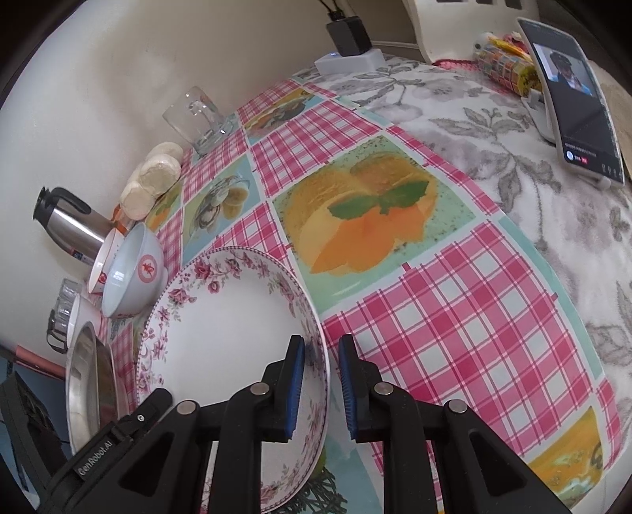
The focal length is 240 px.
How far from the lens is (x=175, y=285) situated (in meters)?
0.175

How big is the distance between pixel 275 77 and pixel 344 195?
1.523 feet

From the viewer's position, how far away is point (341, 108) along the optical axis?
0.227m

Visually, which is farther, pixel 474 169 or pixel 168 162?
pixel 168 162

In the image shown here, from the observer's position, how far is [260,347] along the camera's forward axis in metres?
0.146

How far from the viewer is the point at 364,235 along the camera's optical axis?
0.150m

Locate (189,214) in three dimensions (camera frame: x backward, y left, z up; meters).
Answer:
(-0.275, 0.171, 0.085)

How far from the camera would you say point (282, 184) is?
0.206 metres

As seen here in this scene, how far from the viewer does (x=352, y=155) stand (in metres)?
0.184

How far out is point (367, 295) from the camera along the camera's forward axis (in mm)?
134

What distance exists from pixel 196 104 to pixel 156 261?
0.273 metres

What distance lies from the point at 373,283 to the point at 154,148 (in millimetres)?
483

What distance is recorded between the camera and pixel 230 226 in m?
0.215

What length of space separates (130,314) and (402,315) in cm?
24.9

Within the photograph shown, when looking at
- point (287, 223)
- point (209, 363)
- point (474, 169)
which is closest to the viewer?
point (474, 169)

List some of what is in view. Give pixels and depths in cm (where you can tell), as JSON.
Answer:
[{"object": "checked tablecloth", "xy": [454, 315], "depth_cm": 10.8}, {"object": "pale blue bowl", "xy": [130, 277], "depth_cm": 17.1}, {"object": "glass mug", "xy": [199, 118]}, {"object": "stand", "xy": [539, 117]}, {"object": "large steel tray", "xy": [85, 379]}, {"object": "charger block", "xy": [348, 35]}]

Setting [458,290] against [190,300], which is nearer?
[458,290]

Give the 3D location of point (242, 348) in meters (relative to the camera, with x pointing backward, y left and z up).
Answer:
(-0.151, 0.052, -0.046)
